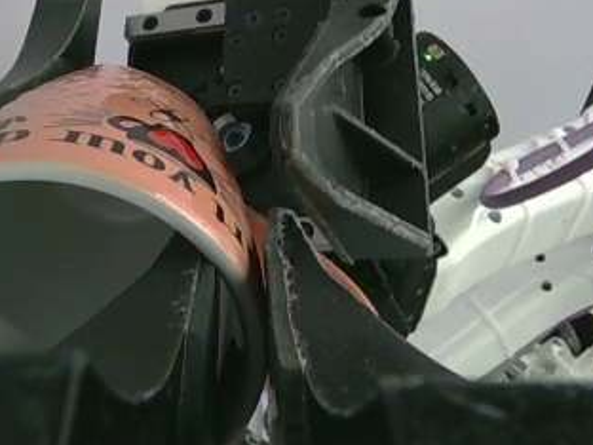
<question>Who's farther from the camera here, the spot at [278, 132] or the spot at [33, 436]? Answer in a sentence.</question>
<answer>I think the spot at [278, 132].</answer>
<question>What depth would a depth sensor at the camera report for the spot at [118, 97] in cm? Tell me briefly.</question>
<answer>13.6 cm or so.</answer>
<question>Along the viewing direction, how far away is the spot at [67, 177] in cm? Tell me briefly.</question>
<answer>Maybe 10.6 cm.</answer>
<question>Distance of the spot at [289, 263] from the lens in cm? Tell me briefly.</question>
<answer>11.2 cm.</answer>
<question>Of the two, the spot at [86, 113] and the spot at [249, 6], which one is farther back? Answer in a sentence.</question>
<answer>I think the spot at [249, 6].</answer>
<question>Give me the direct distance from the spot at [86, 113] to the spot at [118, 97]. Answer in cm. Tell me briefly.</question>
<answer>Estimated: 1.4 cm.</answer>
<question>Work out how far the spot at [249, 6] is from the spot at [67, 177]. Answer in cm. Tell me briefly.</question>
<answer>Estimated: 14.9 cm.</answer>
